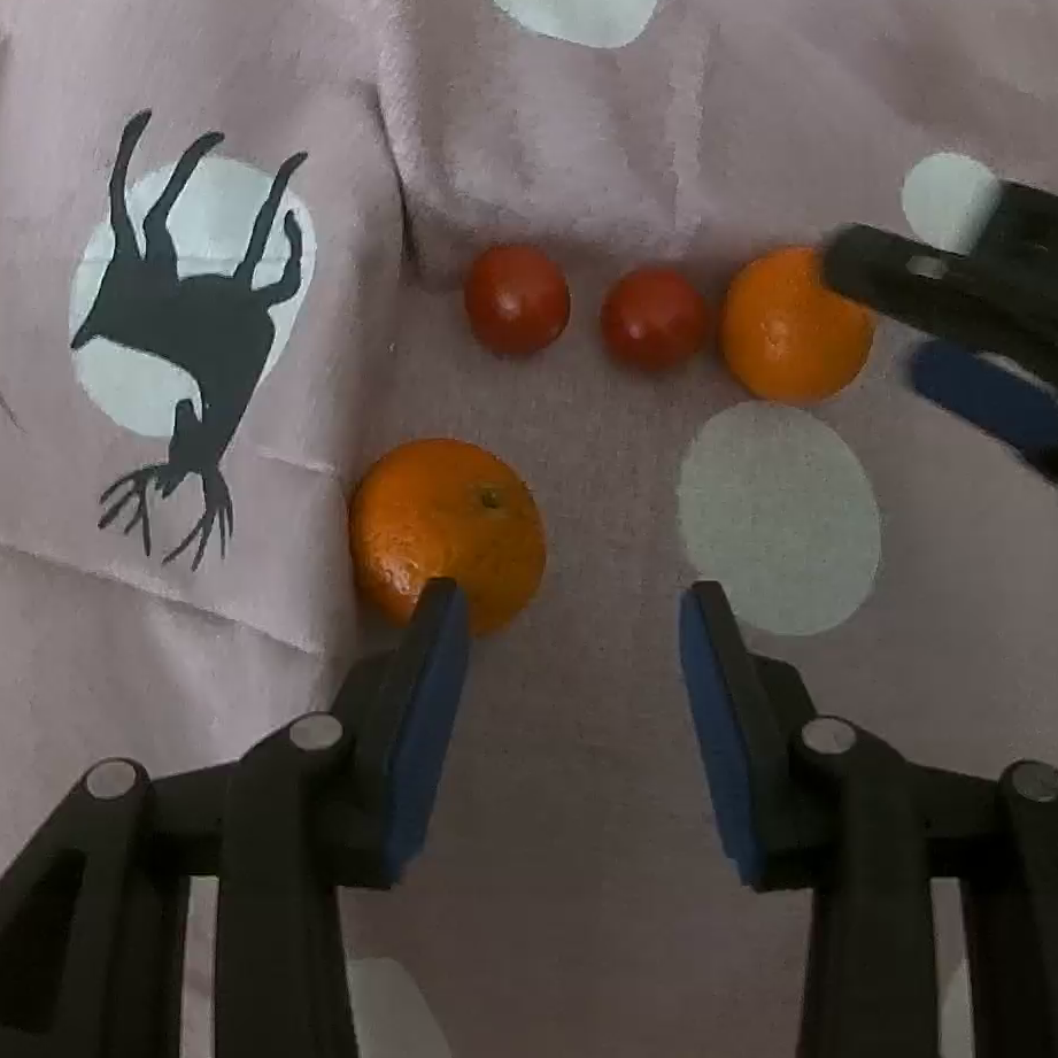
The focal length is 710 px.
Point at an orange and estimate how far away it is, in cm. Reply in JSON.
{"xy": [794, 325], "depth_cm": 17.9}
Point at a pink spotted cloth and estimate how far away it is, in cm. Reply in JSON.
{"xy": [585, 133], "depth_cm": 17.9}
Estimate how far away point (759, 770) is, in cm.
7.4
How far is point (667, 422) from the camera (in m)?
0.193
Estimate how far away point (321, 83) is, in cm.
15.8
